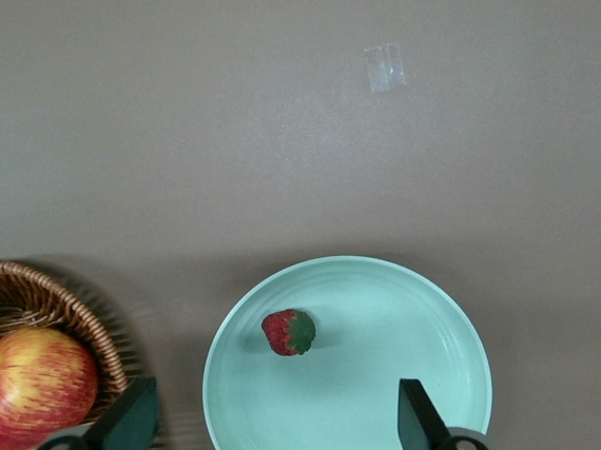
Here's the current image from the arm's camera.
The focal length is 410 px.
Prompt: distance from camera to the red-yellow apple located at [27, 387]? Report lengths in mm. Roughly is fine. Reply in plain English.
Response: It's 236 mm away.

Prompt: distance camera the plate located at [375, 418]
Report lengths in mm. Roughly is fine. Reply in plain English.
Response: It's about 296 mm away.

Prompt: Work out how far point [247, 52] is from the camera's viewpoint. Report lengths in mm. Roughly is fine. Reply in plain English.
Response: Point [247, 52] sits about 285 mm away.

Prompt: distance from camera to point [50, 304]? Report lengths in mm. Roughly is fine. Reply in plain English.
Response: The camera is 288 mm from point [50, 304].

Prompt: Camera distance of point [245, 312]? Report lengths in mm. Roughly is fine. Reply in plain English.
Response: The depth is 281 mm.

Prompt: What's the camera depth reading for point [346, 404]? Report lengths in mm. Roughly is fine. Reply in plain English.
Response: Depth: 297 mm.

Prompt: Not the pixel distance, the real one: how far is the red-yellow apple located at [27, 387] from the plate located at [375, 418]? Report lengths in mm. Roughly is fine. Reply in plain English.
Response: roughly 228 mm

